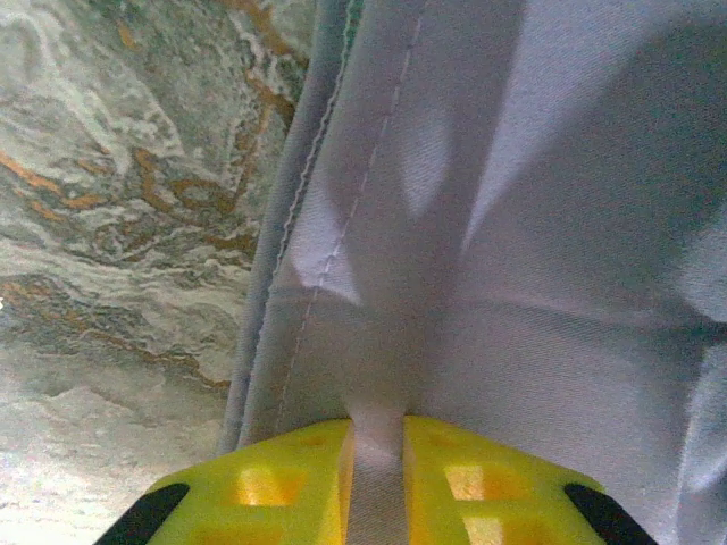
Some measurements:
> What's the depth of the spot at column 299, row 111 in this frame?
Close to 6.3 cm.
> The spot at column 150, row 481 nearer to the lens than the spot at column 311, row 485? (Y/N)
N
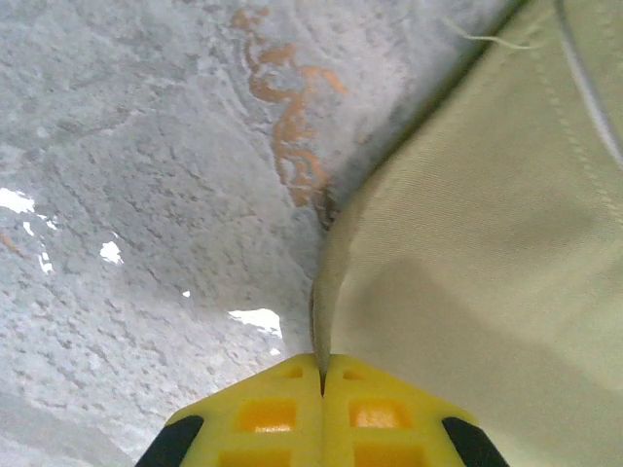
> What's the depth of the spot at column 180, row 140 in this frame?
Close to 8.2 cm.
> The spot at column 94, row 29 nearer to the lens than the spot at column 567, row 101? (Y/N)
Y
